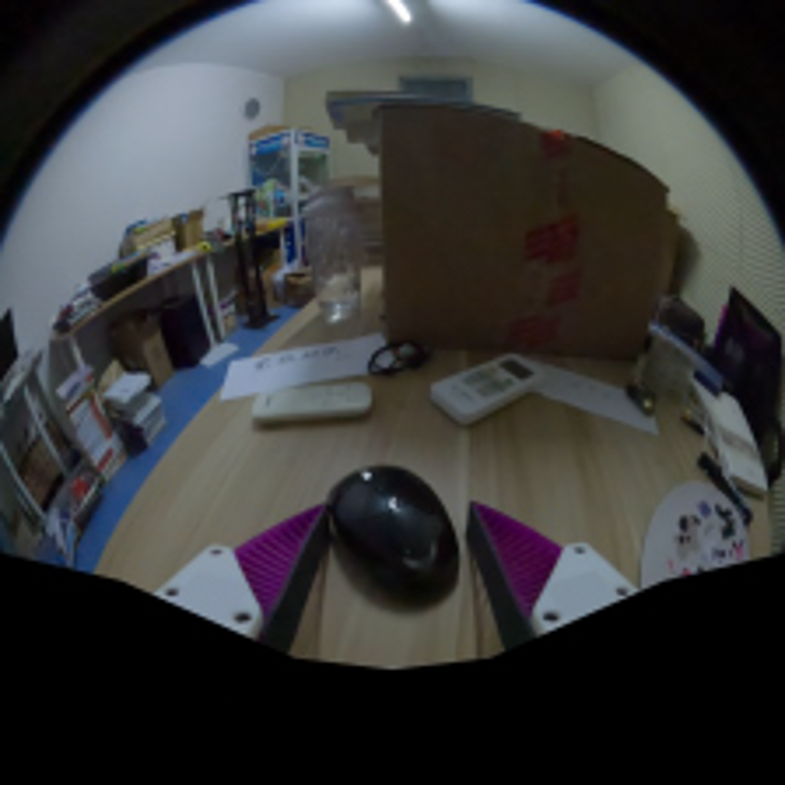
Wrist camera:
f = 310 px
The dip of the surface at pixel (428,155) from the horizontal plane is 89°.
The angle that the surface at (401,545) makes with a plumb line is 66°.
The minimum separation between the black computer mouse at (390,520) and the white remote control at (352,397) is 100mm.
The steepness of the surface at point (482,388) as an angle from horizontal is 1°.
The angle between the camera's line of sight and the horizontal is 36°.
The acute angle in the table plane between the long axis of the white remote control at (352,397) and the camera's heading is 84°.
